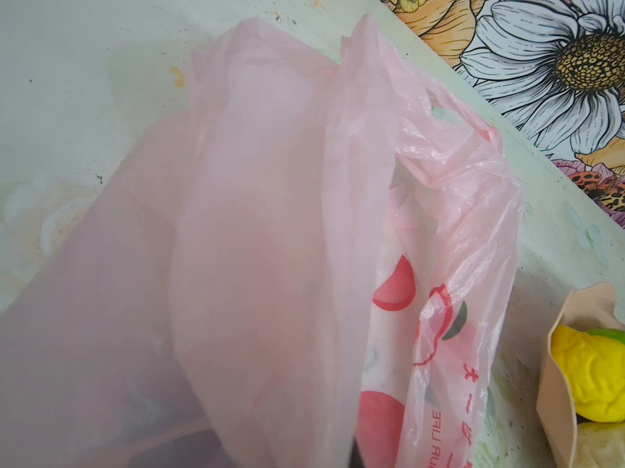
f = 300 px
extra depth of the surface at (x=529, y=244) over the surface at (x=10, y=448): 10.7 in
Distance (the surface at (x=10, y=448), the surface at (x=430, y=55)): 22.0 in
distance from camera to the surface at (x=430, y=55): 17.8 in
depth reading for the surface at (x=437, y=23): 17.3 in
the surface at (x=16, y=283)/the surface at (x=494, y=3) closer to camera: The surface at (x=16, y=283)
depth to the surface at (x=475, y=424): 7.7 in
